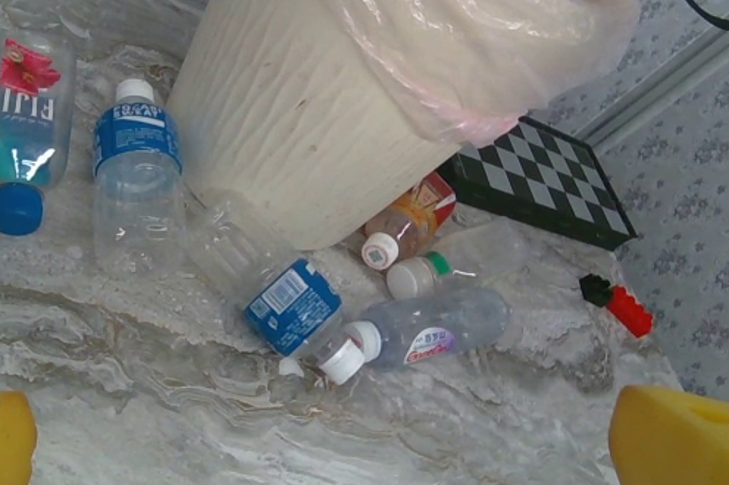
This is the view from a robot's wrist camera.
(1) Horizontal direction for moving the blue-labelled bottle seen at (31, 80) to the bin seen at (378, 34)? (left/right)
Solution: right
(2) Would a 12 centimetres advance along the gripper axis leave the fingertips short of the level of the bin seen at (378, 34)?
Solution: yes
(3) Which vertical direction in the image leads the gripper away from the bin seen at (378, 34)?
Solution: down
